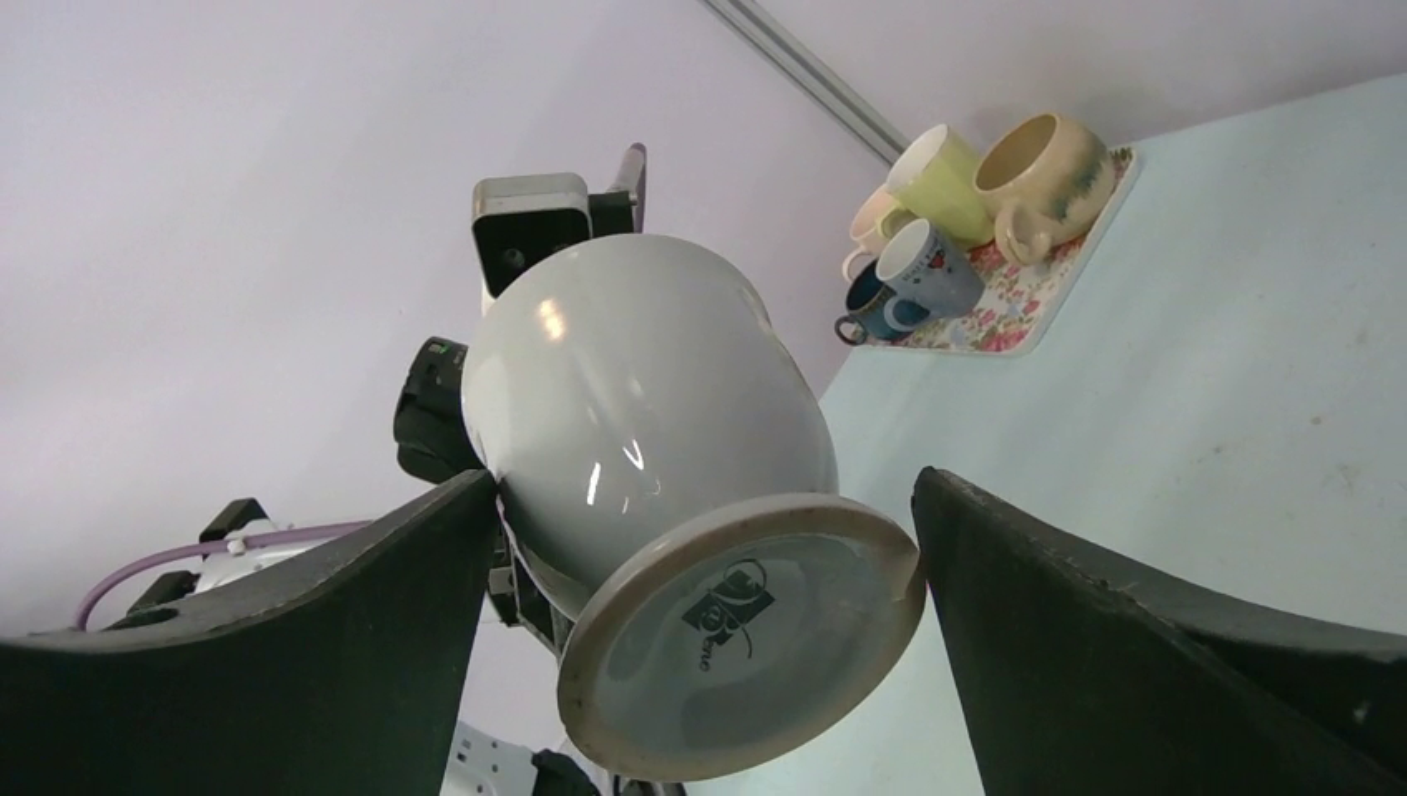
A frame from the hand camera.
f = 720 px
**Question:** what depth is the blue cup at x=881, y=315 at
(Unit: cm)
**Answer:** Depth: 73.3 centimeters.

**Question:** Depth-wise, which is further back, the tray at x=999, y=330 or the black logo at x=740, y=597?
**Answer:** I'd go with the tray.

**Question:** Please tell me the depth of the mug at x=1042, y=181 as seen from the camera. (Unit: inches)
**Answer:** Approximately 22.4 inches.

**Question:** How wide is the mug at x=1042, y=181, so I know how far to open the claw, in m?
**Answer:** That'd be about 0.105 meters.

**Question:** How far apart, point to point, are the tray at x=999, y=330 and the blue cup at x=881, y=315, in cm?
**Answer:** approx 13.3 centimeters

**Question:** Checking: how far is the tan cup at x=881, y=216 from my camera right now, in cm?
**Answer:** Estimated at 73.6 centimeters.

